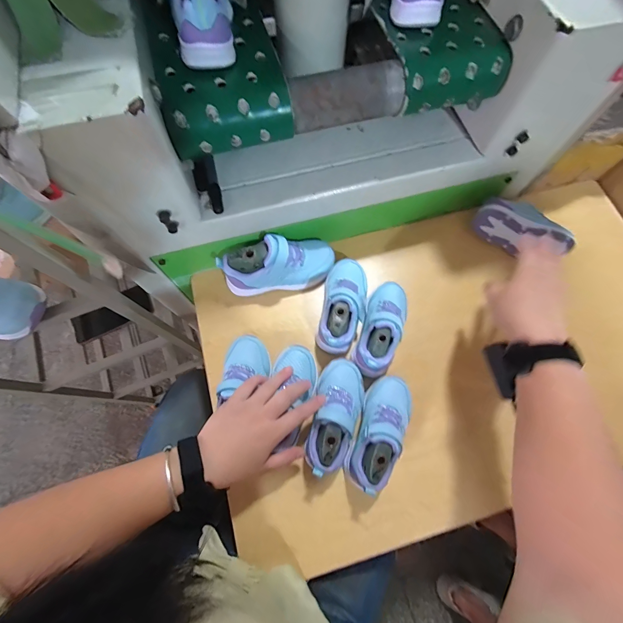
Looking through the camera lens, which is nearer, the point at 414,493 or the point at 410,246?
the point at 414,493

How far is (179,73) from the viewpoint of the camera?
0.357m

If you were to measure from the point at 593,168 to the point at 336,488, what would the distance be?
740 millimetres

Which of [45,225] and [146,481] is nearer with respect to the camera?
[146,481]

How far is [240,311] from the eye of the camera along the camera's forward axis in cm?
52.2

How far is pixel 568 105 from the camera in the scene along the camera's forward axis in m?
0.417

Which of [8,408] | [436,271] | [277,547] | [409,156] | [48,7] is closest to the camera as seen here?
[48,7]

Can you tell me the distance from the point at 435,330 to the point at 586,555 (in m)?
0.323

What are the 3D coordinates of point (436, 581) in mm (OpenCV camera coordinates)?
(408, 881, 1014)

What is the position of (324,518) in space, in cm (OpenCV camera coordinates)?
(1.8, 28.5, 42.8)

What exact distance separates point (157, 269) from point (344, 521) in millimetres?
465

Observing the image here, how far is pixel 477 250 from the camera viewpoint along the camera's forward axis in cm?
55.8

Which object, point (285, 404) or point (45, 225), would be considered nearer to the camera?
point (285, 404)

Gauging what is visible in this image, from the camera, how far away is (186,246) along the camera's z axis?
46.2cm

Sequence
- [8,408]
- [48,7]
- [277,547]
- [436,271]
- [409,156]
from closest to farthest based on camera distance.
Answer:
1. [48,7]
2. [277,547]
3. [409,156]
4. [436,271]
5. [8,408]

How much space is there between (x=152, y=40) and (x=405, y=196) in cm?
39.3

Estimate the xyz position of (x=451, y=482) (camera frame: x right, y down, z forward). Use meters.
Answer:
(0.200, 0.246, 0.446)

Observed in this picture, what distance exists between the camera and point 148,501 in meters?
0.316

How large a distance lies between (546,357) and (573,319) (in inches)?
12.66

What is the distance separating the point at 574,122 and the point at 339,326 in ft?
1.481

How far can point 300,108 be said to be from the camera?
1.188ft

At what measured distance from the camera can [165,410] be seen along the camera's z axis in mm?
601

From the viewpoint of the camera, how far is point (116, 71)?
0.285 meters
